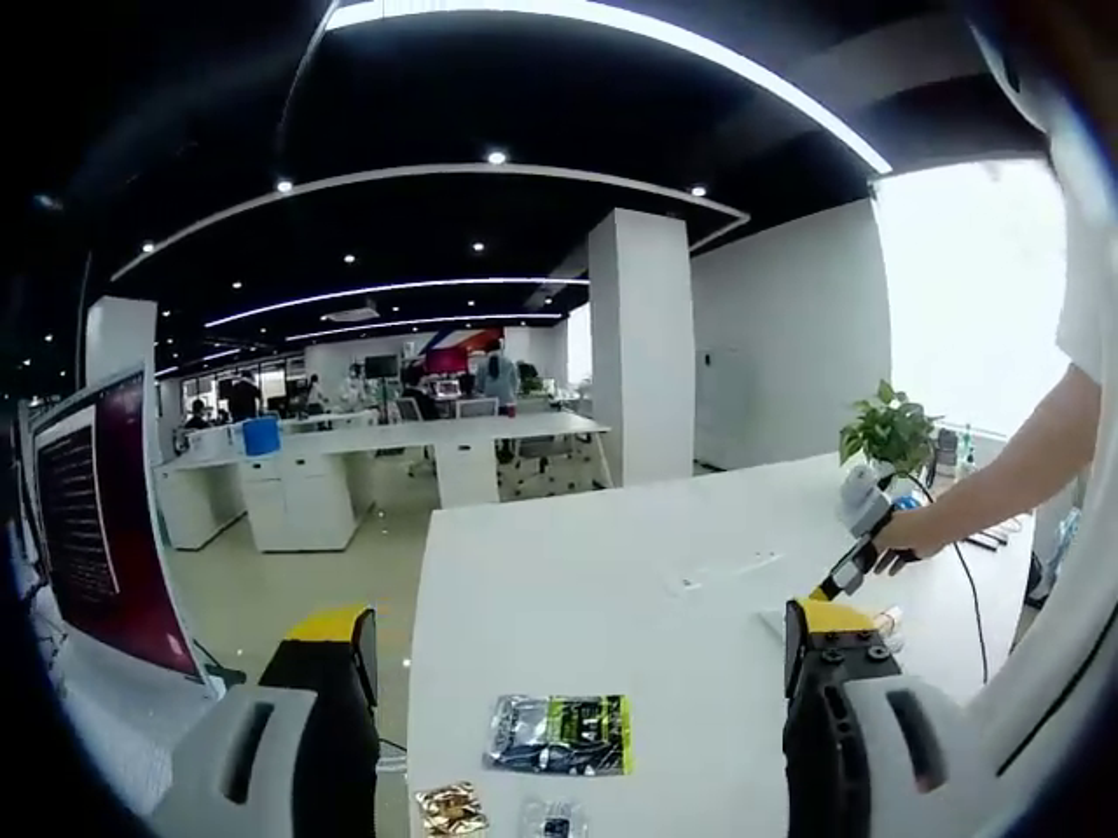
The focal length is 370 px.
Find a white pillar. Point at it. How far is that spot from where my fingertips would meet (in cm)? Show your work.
Where the fingertips would meet: at (568, 585), depth ≈ 12.4 cm
White pillar: at (641, 341), depth ≈ 283.8 cm
Forward = object depth - fingertip depth = 283.8 - 12.4 = 271.4 cm
Right of the fingertips ≈ 52.9 cm
Down from the fingertips ≈ -85.6 cm
Distance = sqrt(forward^2 + right^2 + down^2) = sqrt(271.4^2 + 52.9^2 + (-85.6)^2) = 289.5 cm
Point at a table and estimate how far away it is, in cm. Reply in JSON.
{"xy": [575, 578], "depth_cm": 67.6}
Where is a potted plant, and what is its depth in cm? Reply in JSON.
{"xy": [893, 428], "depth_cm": 79.4}
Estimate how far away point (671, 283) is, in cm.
281.0
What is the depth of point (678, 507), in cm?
101.4
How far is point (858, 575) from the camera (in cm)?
32.7
